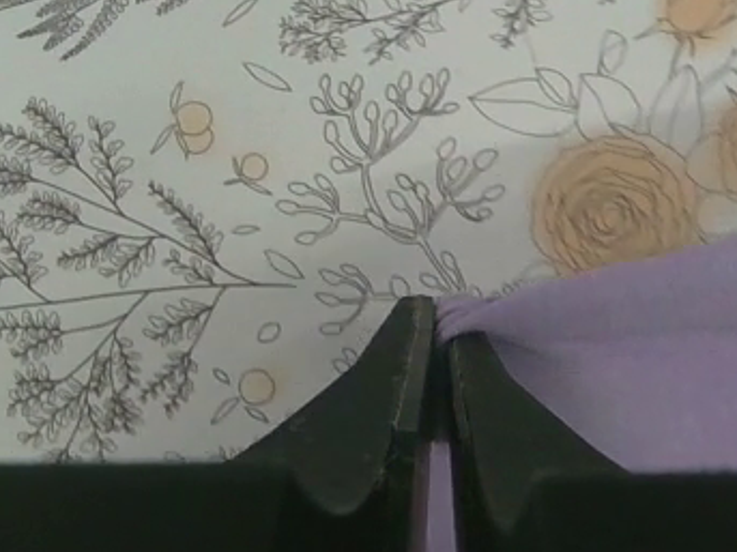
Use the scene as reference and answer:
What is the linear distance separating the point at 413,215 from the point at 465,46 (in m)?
0.04

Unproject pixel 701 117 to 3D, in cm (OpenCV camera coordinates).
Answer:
(7.9, -3.7, 19.1)

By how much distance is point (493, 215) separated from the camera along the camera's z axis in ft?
0.66

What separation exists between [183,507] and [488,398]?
6.8cm

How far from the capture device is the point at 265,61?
212 mm

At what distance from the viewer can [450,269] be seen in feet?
0.67

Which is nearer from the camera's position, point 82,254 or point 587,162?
point 587,162

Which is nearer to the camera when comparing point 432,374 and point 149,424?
point 432,374

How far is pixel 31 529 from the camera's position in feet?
0.11

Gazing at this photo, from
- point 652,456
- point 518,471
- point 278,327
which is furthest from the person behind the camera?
point 278,327

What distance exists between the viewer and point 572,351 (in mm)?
195

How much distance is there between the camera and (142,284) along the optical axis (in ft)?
0.72

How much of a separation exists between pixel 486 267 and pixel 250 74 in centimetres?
7.7

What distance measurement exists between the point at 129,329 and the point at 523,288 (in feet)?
0.33

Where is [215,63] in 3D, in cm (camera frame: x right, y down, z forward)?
(-3.8, -5.4, 21.5)

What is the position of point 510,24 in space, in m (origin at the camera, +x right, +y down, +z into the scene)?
(0.035, -0.061, 0.200)

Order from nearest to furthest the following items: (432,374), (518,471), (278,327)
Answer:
(518,471) → (432,374) → (278,327)

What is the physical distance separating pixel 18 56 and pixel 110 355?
0.270ft

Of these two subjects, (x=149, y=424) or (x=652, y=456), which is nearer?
(x=652, y=456)

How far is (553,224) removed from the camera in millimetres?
199

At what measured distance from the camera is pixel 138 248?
220 mm

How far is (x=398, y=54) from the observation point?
0.675ft

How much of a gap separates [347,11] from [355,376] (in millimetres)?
128
